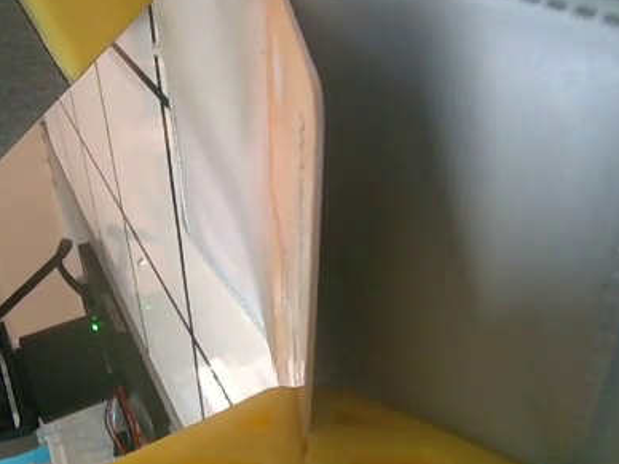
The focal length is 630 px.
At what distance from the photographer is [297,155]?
0.257ft

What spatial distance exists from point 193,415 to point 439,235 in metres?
0.246

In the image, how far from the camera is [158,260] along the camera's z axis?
26.6 centimetres

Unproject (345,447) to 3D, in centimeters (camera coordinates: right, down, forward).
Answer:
(0.4, 2.4, 7.4)

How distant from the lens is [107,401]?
1.482ft

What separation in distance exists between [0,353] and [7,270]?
35.4cm

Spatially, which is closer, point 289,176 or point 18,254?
point 289,176

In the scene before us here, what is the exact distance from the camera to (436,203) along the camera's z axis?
0.076 m

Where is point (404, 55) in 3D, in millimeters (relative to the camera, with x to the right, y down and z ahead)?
(11, -20, 71)

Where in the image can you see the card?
(295,184)

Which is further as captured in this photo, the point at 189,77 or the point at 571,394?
the point at 189,77

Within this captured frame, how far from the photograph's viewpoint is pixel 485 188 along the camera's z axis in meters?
0.068

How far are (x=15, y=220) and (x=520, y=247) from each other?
2.360 ft

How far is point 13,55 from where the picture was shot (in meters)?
0.129

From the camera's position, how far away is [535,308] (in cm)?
6.8

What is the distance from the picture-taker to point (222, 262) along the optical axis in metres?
0.152

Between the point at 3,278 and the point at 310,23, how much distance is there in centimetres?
74.4

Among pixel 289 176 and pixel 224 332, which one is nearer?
pixel 289 176
